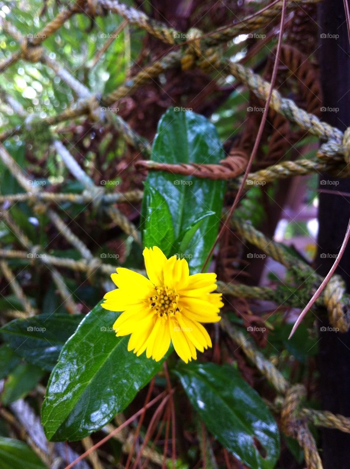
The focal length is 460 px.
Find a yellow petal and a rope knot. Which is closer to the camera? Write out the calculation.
Yellow petal: at (179, 341), depth ≈ 11.2 cm
Rope knot: at (292, 410), depth ≈ 14.2 cm
Depths: 11.2 < 14.2
Closer to the camera: yellow petal
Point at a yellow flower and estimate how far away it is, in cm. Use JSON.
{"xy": [164, 307], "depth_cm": 11.1}
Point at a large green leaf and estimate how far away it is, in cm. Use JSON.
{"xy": [183, 188], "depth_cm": 15.0}
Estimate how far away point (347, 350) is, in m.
0.146
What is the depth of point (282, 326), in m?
0.190
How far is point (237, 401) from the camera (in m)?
0.143
